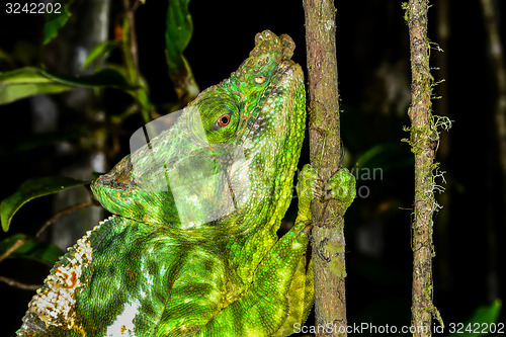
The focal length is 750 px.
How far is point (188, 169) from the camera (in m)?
0.280
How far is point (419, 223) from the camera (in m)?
0.240
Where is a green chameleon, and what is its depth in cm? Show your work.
Position in the image: (199, 222)
Opposite edges: (99, 334), (303, 76)
Apparent size = sqrt((303 - 99)**2 + (334 - 76)**2) = 329 px
Real size ~ 12.4 cm
Depth = focal length * real size / apparent size = 750 * 12.4 / 329 = 28.3 cm
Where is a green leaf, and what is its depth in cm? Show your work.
Position in the image: (100, 52)
Opposite edges: (82, 67), (115, 41)
Apparent size = sqrt((115 - 82)**2 + (67 - 41)**2) = 42 px
Real size ~ 2.1 cm
Depth = focal length * real size / apparent size = 750 * 2.1 / 42 = 37.5 cm
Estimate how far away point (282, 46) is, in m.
0.283
